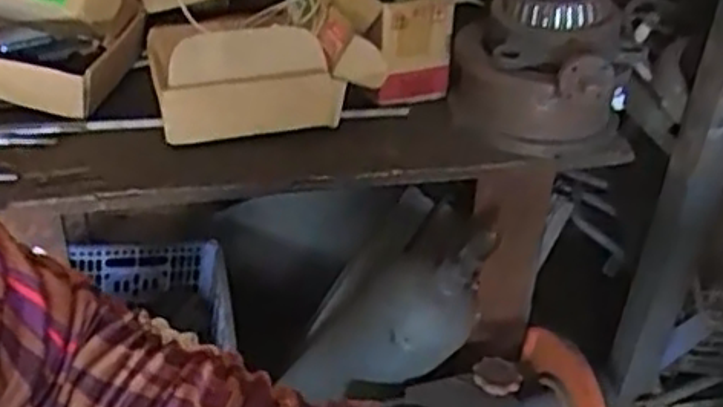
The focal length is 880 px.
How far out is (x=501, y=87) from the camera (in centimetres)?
110.9

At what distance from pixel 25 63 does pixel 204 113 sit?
9.43 inches

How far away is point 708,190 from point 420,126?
378 mm

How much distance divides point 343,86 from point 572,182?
0.579 metres

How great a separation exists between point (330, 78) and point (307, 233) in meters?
0.765

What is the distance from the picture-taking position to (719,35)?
3.392ft

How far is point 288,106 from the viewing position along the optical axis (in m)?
1.037

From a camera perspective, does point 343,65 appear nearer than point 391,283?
Yes

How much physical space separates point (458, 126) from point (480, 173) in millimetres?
79

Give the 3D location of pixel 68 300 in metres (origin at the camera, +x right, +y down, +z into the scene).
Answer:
(-0.110, 0.037, 0.330)

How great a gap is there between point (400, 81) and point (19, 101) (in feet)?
1.605

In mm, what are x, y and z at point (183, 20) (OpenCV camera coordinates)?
(-249, -255, 1238)

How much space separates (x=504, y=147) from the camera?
44.00 inches

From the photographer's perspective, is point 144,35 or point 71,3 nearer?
point 71,3

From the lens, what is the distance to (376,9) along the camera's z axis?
1126 mm

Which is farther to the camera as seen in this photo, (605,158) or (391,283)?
(391,283)

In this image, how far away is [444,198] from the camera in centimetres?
134.9

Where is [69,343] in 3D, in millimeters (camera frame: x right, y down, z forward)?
(-107, 51, 322)

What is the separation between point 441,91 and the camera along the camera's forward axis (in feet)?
3.959

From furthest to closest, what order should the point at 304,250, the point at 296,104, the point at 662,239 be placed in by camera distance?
the point at 304,250 > the point at 662,239 > the point at 296,104

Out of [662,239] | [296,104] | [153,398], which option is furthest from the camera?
[662,239]

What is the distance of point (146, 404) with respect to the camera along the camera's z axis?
12.13 inches

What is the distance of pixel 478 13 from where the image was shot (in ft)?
3.760
